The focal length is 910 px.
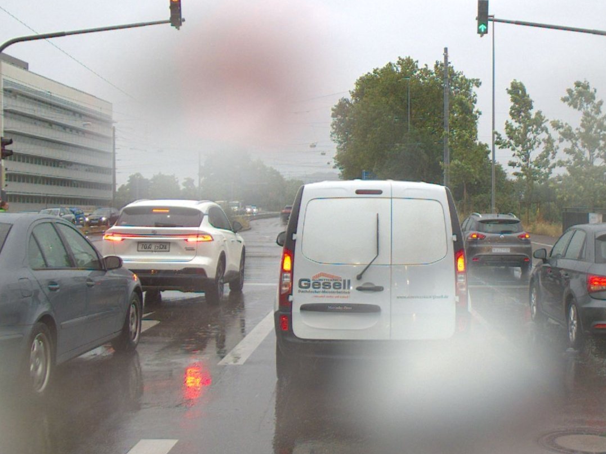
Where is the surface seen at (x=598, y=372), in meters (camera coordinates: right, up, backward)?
(3.16, -1.49, -9.47)

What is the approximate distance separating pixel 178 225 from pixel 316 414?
741 cm

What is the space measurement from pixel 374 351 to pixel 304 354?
585 millimetres

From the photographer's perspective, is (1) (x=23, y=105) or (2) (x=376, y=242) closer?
(2) (x=376, y=242)

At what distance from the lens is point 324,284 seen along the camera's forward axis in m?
7.64

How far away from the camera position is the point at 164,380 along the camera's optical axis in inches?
568

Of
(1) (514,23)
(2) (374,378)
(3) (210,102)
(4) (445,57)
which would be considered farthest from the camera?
(4) (445,57)

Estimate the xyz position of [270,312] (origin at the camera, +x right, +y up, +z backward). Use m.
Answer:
(-0.26, -0.68, -7.71)

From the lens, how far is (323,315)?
7.62 meters

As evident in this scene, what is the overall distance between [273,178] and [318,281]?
0.91 m

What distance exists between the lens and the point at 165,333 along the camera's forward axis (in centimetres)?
1443

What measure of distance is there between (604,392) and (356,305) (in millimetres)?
3444

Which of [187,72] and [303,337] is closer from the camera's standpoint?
[303,337]

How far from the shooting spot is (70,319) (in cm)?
781

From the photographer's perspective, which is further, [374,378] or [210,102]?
[210,102]

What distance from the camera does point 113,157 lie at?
1431 centimetres

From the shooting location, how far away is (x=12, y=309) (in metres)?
6.74

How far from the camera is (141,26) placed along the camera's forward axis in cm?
2320

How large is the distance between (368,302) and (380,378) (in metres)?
0.61

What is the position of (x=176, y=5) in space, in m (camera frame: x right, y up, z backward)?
(-3.11, 5.24, -22.93)

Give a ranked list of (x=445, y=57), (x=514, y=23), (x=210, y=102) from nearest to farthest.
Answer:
(x=210, y=102) < (x=514, y=23) < (x=445, y=57)

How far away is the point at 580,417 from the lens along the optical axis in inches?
373

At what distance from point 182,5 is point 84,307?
15.8 meters
